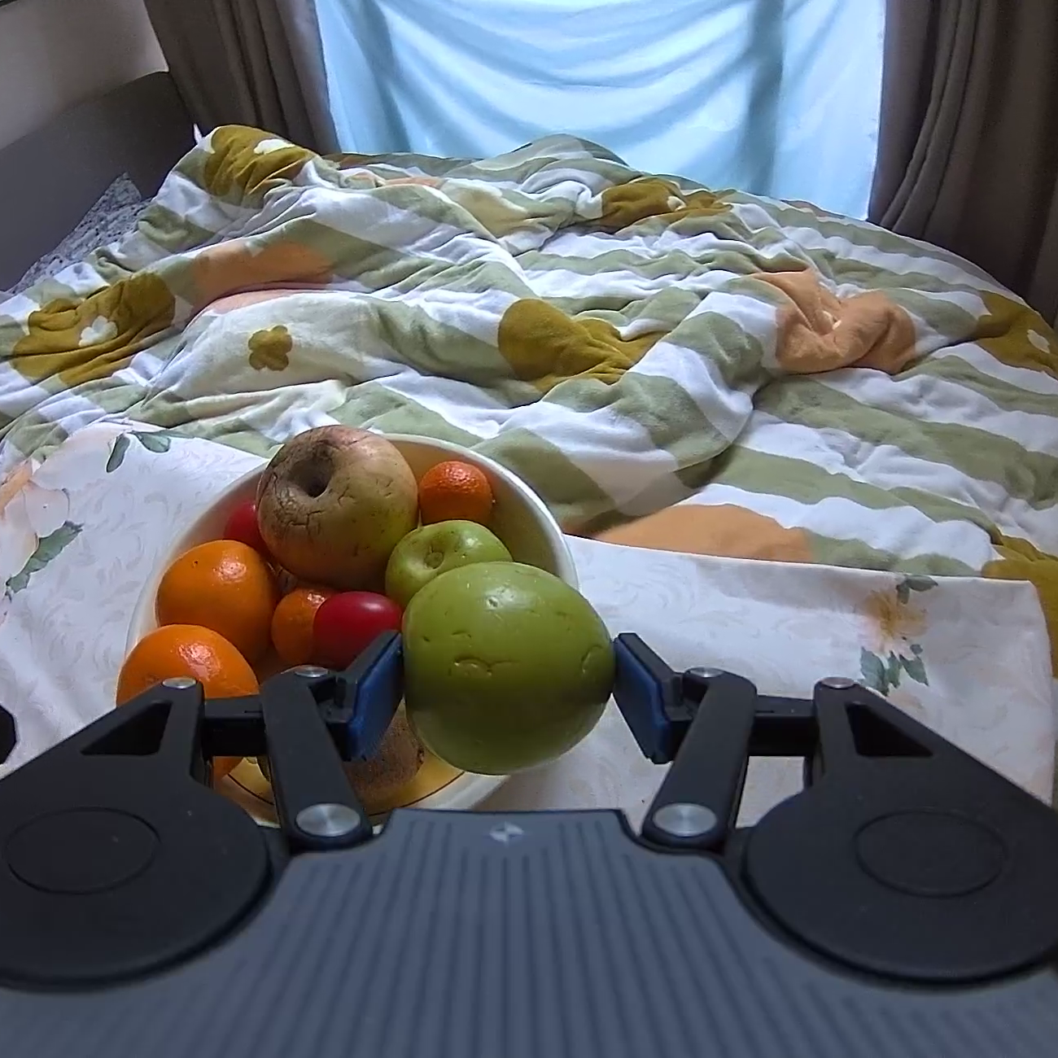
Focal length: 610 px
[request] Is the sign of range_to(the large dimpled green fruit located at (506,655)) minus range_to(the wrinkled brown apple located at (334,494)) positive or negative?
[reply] negative
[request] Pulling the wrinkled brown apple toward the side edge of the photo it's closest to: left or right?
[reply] left
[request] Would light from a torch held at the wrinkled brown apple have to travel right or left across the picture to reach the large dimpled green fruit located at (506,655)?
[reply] right
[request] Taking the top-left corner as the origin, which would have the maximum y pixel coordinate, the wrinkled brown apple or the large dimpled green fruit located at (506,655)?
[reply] the large dimpled green fruit
